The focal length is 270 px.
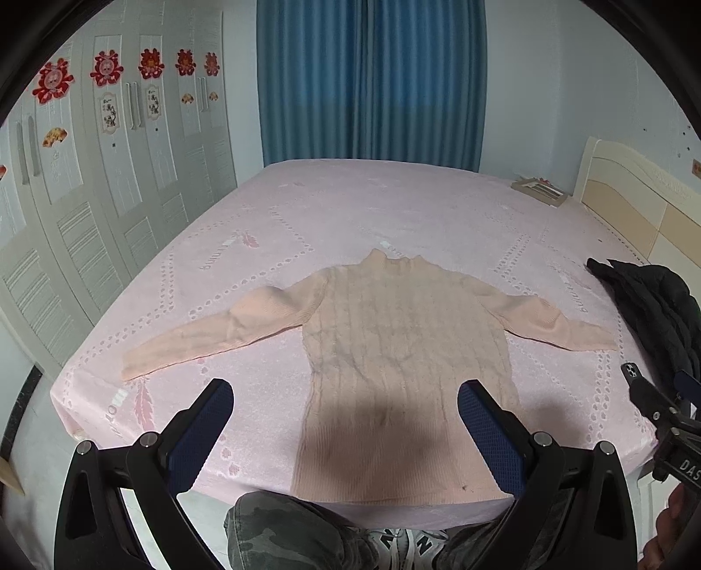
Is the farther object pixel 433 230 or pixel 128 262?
pixel 128 262

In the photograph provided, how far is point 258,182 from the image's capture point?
117.6cm

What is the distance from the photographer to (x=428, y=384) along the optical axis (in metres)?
0.351

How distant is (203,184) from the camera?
1.769 metres

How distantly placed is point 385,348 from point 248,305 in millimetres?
262

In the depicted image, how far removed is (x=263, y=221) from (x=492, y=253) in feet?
2.230

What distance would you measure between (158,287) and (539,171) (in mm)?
2692

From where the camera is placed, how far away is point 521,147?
1.627 m

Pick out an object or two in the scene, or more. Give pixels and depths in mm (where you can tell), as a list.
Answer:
- pink patterned bedspread (350, 210): 830 mm
- pale peach cable-knit sweater (394, 350)

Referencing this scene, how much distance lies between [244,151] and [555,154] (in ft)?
9.248

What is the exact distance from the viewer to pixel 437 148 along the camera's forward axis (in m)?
1.825

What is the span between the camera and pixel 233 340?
424 mm

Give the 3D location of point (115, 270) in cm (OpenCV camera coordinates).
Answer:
(-125.2, -17.9, 106.1)

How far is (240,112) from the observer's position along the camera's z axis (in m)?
1.819

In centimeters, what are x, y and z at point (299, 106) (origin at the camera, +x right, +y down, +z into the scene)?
(-36.8, -157.4, 172.5)

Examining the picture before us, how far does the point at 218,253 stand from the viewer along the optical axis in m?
0.649

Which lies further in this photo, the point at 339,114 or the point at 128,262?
the point at 339,114

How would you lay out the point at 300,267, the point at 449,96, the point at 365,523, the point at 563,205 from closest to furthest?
the point at 365,523
the point at 300,267
the point at 563,205
the point at 449,96
